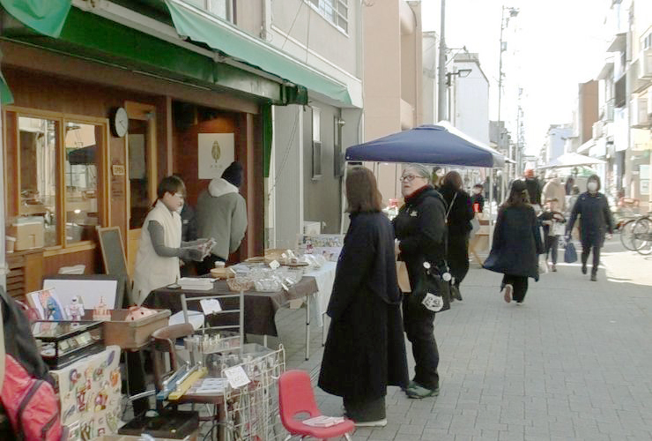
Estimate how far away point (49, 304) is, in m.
5.057
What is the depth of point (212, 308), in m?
6.387
